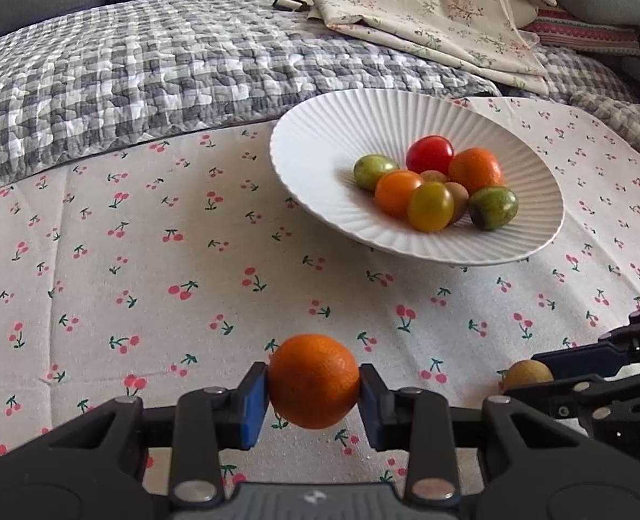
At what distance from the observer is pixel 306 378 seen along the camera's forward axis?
12.9 cm

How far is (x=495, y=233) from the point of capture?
0.801 feet

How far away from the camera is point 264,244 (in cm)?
25.2

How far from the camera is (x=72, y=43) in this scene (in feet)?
1.233

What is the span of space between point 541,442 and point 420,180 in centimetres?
20.7

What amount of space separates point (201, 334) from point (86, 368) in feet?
0.224

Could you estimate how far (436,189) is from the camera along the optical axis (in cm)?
23.4

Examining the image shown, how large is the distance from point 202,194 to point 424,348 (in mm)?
184

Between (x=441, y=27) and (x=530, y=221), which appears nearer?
(x=530, y=221)

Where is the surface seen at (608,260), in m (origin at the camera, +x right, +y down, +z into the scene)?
(0.234, -0.002, 0.268)

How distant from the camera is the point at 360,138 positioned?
314mm

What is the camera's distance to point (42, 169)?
289 mm

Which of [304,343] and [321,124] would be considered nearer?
[304,343]

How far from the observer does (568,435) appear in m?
0.069

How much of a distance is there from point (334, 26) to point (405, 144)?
180 mm

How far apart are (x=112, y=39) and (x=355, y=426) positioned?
45.5 centimetres

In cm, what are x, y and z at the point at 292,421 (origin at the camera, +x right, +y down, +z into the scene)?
(-0.9, 5.7, 13.4)

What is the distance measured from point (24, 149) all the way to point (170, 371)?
0.261m

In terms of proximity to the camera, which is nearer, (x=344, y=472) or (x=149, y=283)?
(x=344, y=472)

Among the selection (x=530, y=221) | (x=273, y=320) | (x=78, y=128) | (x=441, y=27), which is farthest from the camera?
(x=441, y=27)

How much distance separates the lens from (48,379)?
0.579ft

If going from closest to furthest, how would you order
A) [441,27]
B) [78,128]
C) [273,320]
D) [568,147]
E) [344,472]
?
[344,472], [273,320], [78,128], [568,147], [441,27]

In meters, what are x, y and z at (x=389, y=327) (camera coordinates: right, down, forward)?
(0.038, 0.036, 0.217)
